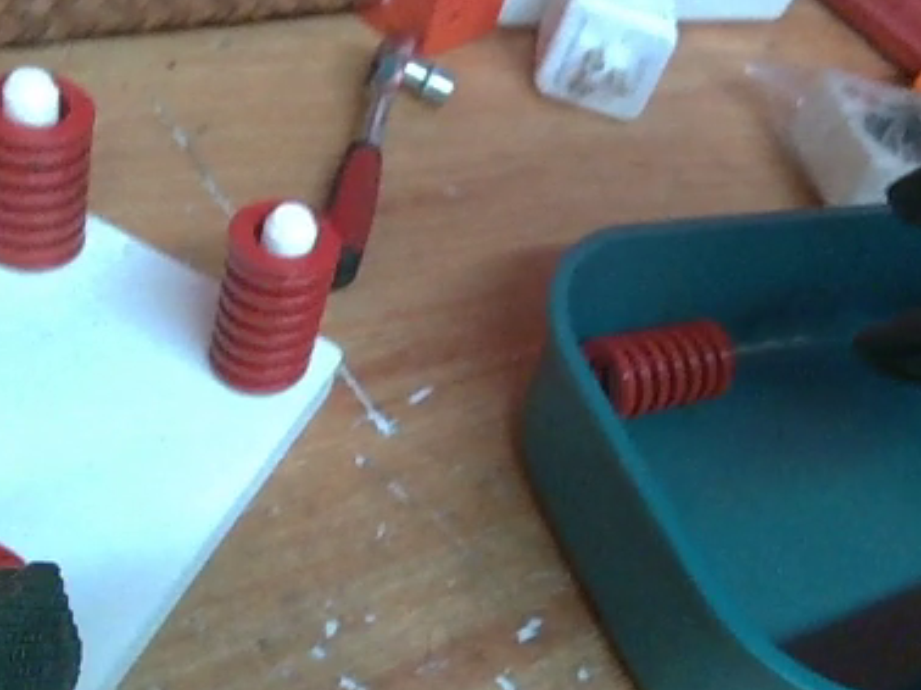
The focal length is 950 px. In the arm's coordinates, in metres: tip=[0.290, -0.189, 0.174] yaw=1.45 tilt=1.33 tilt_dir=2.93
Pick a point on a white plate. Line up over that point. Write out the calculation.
White plate: pixel (15, 410)
Where the gripper would land: below the picture
Offset right in the picture ≈ -0.096 m
Offset up in the picture ≈ 0.115 m
Picture right, in the arm's axes = (cos(yaw), sin(yaw)) = (cos(1.45), sin(1.45)) = (0.121, 0.993)
Picture up, in the arm's axes = (-sin(yaw), cos(yaw)) = (-0.993, 0.121)
Move = offset right × picture right + offset up × picture up = -0.096 × (0.121, 0.993) + 0.115 × (-0.993, 0.121) = (-0.126, -0.081) m
Target = tip + move = (0.290, -0.189) + (-0.126, -0.081) = (0.164, -0.270) m
Length of the move = √((-0.126)² + (-0.081)²) = 0.150 m
Lined up before moving (within 0.02 m)? 0.150 ≥ 0.02, so no
